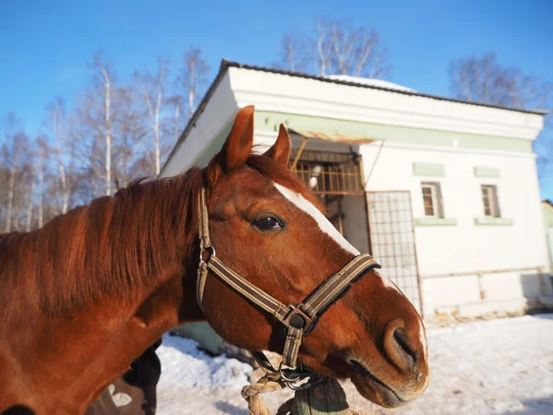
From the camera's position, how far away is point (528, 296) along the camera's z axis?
8.19 m

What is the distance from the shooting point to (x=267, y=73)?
236 inches

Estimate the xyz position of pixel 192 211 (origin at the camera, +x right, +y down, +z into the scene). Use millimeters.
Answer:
(-345, 17, 1355)

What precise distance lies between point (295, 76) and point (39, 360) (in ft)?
19.6

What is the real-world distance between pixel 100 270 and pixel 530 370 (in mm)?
5608

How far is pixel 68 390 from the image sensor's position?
1.22 metres

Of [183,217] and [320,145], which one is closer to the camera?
[183,217]

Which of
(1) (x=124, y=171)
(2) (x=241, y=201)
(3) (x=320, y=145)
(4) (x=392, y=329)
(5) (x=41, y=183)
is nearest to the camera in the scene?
(4) (x=392, y=329)

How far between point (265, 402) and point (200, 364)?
206 centimetres

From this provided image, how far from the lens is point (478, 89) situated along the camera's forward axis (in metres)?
19.6

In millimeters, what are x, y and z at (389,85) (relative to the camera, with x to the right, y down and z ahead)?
(3729, -4033, 10945)

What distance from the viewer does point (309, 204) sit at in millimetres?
1380

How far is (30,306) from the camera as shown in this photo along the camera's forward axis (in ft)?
4.00

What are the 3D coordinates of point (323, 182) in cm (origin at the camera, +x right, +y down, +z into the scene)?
(102, -56, 730)

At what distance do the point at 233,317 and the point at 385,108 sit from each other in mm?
6892

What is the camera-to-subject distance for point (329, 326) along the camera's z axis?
1.23 meters

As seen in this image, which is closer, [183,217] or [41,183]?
[183,217]

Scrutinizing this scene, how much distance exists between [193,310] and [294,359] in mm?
474

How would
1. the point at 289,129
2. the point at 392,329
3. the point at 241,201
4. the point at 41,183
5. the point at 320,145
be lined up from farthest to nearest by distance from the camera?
the point at 41,183
the point at 320,145
the point at 289,129
the point at 241,201
the point at 392,329

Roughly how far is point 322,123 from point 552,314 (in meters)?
7.35

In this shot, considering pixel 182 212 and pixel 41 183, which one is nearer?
pixel 182 212

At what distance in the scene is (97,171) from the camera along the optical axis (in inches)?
536

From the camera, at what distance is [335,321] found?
1.23 m
